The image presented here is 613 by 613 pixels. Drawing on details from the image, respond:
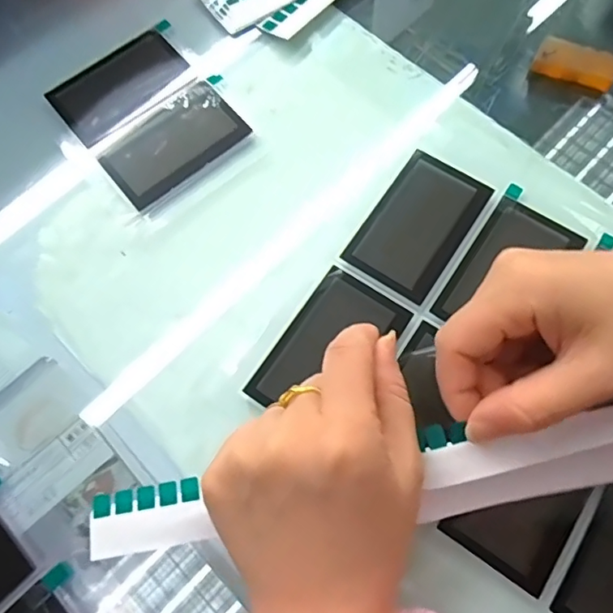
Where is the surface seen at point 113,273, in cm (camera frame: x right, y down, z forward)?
(-11.1, -1.9, 30.3)

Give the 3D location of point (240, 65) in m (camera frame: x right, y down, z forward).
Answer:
(-0.043, -0.156, 0.342)

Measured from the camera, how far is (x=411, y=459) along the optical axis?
8.15 inches

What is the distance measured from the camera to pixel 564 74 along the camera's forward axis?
32.6 cm

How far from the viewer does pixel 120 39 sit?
35.5 cm

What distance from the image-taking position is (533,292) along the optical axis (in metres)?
0.204

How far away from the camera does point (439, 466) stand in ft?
0.746

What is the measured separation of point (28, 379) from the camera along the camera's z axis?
28.7cm

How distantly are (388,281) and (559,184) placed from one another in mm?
119

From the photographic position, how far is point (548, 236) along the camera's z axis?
0.297 meters

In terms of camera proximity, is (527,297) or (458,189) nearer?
(527,297)

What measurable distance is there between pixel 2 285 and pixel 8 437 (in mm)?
89

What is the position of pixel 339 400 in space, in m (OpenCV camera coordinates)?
(0.012, 0.033, 0.187)

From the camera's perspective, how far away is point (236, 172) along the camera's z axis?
0.322m

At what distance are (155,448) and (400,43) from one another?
0.964 feet

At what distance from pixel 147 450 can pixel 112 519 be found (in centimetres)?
4.7

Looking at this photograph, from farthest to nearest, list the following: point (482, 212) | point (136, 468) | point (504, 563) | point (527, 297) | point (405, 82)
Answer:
point (405, 82)
point (482, 212)
point (136, 468)
point (504, 563)
point (527, 297)

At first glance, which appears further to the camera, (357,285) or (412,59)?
(412,59)

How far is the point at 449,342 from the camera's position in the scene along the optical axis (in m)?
0.220

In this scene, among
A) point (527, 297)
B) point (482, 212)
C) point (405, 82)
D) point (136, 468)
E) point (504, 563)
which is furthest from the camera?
point (405, 82)

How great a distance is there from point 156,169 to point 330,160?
10.6cm

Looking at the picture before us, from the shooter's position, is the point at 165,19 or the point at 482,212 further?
the point at 165,19

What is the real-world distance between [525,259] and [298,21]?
0.779 ft
